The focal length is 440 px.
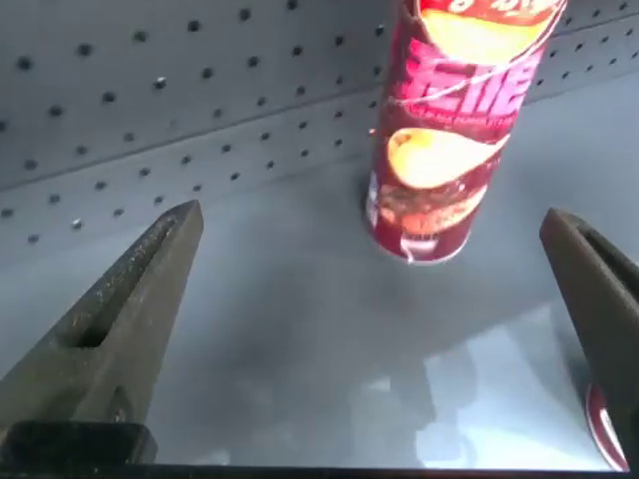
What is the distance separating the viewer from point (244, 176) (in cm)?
28.8

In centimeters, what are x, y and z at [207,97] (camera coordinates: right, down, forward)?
(-6.0, -7.6, 23.7)

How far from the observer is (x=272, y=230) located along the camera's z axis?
10.97 inches

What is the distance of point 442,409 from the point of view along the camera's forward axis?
0.699 feet

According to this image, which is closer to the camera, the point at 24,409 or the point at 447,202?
the point at 24,409

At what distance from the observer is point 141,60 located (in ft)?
0.686

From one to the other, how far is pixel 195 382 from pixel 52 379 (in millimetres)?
158

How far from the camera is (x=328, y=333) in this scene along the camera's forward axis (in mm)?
237

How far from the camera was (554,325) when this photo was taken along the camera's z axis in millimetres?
244

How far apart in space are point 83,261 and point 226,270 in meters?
0.088

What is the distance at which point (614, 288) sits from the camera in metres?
0.090

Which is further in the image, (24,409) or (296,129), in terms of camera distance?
(296,129)

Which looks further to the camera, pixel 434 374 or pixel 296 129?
pixel 296 129

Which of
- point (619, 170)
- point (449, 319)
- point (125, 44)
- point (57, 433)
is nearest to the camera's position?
point (57, 433)

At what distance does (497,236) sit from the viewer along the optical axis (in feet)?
0.920

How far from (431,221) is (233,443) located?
0.480 feet

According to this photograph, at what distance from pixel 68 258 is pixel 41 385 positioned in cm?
22.3

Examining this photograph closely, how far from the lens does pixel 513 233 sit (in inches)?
11.11

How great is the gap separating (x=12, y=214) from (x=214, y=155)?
113 mm

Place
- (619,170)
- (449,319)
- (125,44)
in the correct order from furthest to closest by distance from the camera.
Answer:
(619,170) > (449,319) > (125,44)

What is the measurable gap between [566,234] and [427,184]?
0.101 meters

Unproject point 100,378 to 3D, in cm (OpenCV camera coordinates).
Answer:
(-3.7, 2.4, 7.5)

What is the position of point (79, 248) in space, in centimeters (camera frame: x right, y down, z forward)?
(-14.7, 0.5, 27.3)
